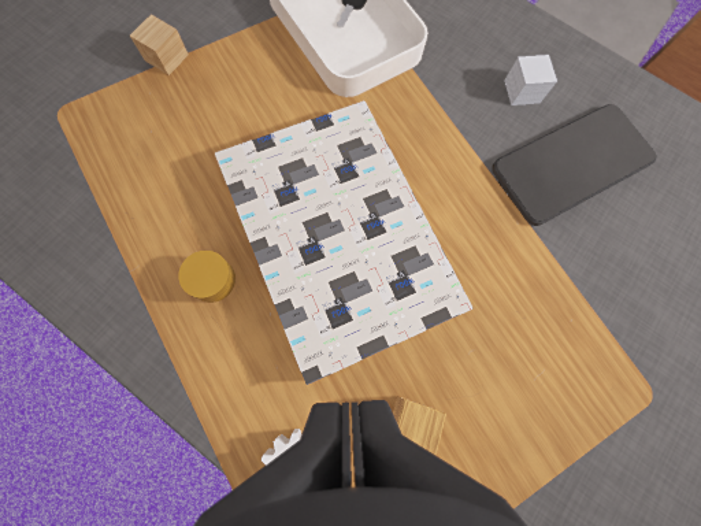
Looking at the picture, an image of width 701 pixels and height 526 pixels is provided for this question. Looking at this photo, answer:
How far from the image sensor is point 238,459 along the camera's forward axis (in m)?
0.270

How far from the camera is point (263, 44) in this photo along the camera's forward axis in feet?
1.199

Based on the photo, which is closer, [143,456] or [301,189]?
[301,189]

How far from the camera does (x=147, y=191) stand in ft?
1.051

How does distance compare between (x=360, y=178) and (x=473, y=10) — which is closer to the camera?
(x=360, y=178)

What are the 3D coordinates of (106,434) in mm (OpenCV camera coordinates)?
(-702, 494, 1089)

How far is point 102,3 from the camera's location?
370 millimetres

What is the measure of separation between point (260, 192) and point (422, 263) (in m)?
0.137

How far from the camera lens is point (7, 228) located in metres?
0.307

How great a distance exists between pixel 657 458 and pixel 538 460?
0.299ft

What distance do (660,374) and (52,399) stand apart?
141.1 centimetres

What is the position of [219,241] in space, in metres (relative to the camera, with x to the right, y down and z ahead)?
(-0.107, -0.017, 0.311)

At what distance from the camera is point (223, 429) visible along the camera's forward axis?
0.901 feet

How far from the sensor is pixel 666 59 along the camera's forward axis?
1355 mm

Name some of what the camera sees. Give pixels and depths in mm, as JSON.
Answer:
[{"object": "book", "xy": [340, 240], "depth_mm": 290}, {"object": "phone", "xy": [572, 163], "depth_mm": 337}, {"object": "cube", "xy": [419, 423], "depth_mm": 253}, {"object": "key", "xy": [349, 10], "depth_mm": 374}, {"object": "block", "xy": [159, 44], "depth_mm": 326}, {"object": "cylinder", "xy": [207, 277], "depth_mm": 281}]

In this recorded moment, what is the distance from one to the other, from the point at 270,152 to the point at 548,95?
272 mm

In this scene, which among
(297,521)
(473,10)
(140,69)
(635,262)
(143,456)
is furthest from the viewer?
(143,456)

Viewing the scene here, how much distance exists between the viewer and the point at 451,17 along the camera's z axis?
385 millimetres
